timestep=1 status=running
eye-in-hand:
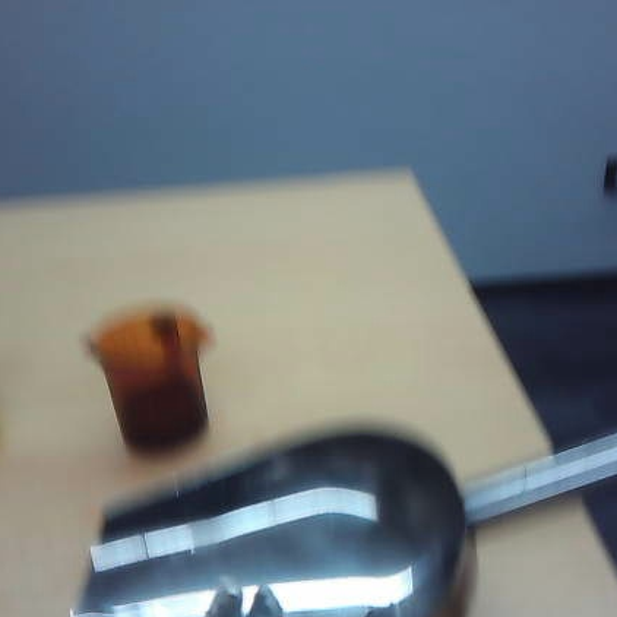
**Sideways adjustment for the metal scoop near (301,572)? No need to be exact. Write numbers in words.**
Three millimetres right.

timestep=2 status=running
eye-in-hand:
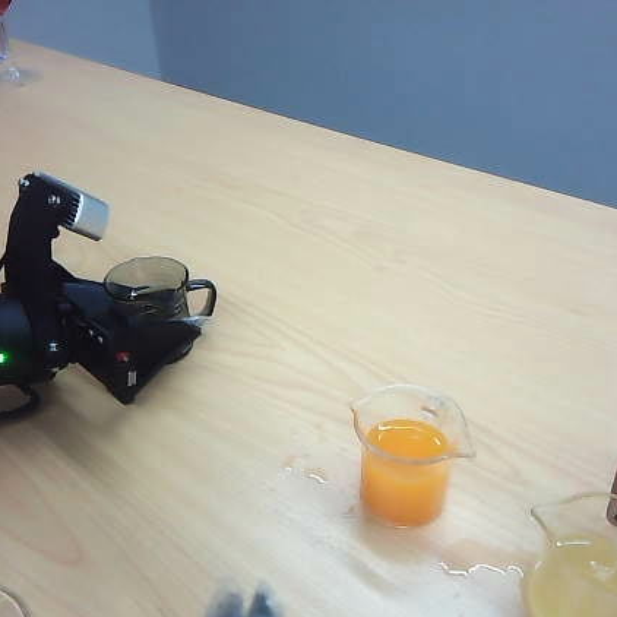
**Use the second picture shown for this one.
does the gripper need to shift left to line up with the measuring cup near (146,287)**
Yes.

